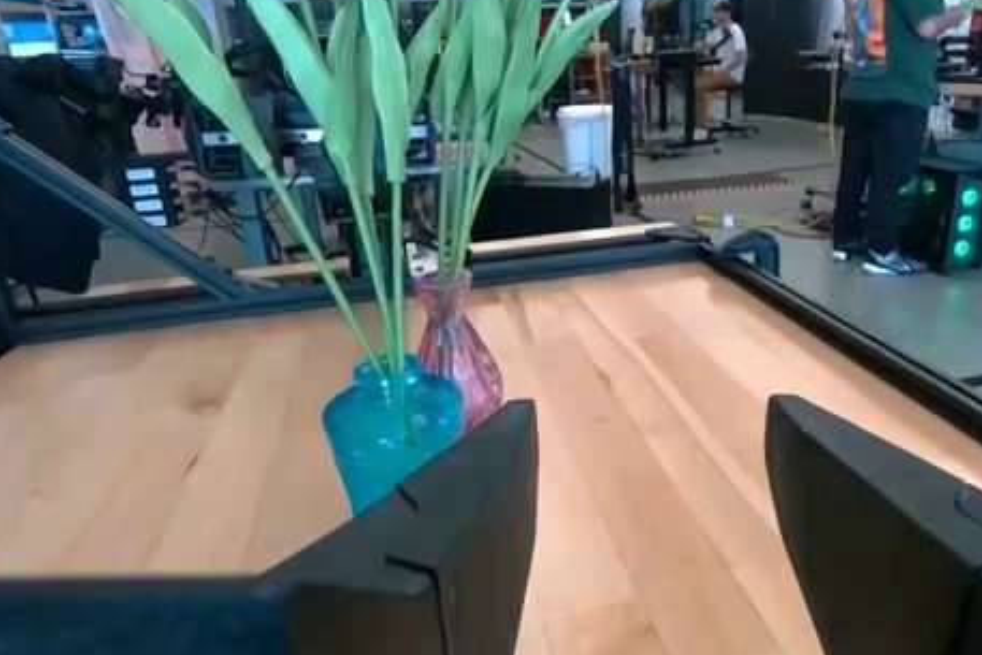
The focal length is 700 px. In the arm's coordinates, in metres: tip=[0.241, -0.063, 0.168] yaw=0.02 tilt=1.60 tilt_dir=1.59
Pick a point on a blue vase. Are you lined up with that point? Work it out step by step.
Blue vase: at (392, 419)
Spot straight below the gripper: below the image
Offset right in the image ≈ -0.098 m
Offset up in the image ≈ 0.197 m
Image right, in the arm's axes = (cos(yaw), sin(yaw)) = (cos(0.02), sin(0.02)) = (1.000, 0.020)
Image up, in the arm's axes = (-sin(yaw), cos(yaw)) = (-0.020, 1.000)
Move = offset right × image right + offset up × image up = -0.098 × (1.000, 0.020) + 0.197 × (-0.020, 1.000) = (-0.102, 0.195) m
Goal = tip + move = (0.241, -0.063) + (-0.102, 0.195) = (0.139, 0.132) m
Length of the move = √((-0.102)² + 0.195²) = 0.220 m
Lined up (within 0.02 m)? 0.220 ≥ 0.02, so no
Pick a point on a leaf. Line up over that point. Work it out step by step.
Leaf: at (301, 54)
Spot straight below the gripper: below the image
Offset right in the image ≈ -0.132 m
Offset up in the image ≈ 0.240 m
Image right, in the arm's axes = (cos(yaw), sin(yaw)) = (cos(0.02), sin(0.02)) = (1.000, 0.020)
Image up, in the arm's axes = (-sin(yaw), cos(yaw)) = (-0.020, 1.000)
Move = offset right × image right + offset up × image up = -0.132 × (1.000, 0.020) + 0.240 × (-0.020, 1.000) = (-0.137, 0.237) m
Goal = tip + move = (0.241, -0.063) + (-0.137, 0.237) = (0.104, 0.174) m
Length of the move = √((-0.137)² + 0.237²) = 0.274 m
Lined up already (within 0.02 m)? 0.274 ≥ 0.02, so no
